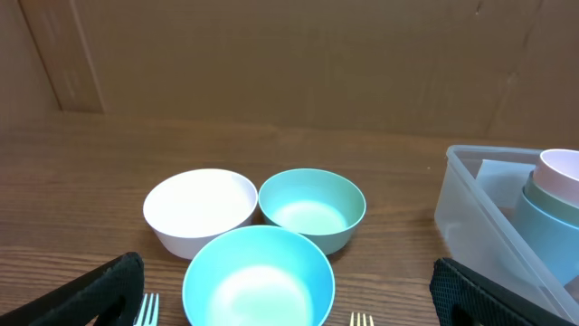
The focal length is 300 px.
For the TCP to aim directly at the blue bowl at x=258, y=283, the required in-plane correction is 30 millimeters left and 151 millimeters down.
